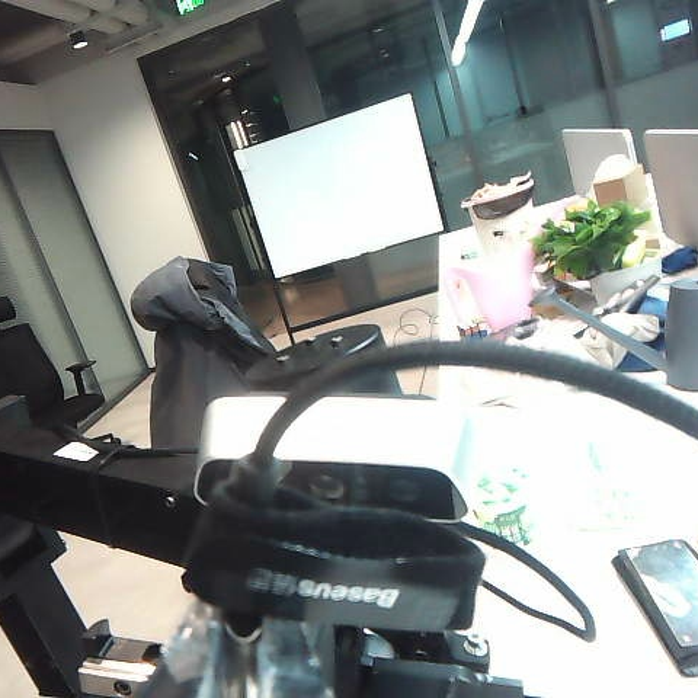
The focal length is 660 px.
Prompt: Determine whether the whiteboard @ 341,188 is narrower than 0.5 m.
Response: no

